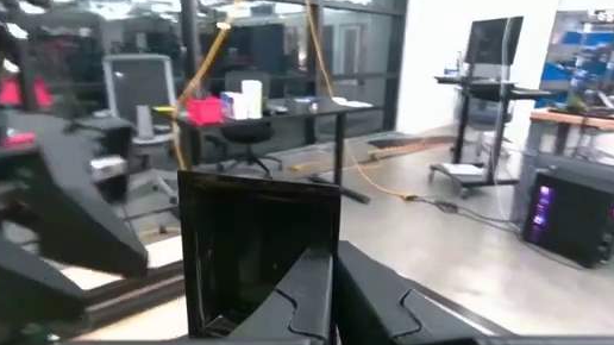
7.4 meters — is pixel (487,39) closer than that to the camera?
yes
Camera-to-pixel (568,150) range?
about 3.05 meters
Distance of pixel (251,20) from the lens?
about 3.90 meters
